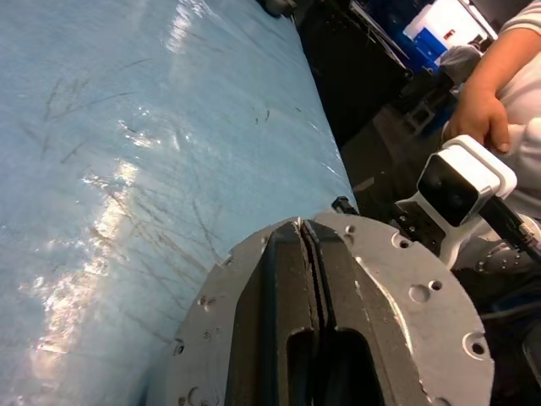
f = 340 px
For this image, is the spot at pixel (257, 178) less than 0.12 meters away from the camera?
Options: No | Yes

No

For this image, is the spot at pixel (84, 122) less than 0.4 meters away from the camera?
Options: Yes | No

Yes

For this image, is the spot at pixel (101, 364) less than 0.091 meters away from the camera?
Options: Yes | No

No

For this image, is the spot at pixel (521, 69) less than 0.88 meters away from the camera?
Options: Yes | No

Yes

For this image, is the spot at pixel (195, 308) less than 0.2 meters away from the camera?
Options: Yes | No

Yes

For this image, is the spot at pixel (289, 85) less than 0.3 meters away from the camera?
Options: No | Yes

No

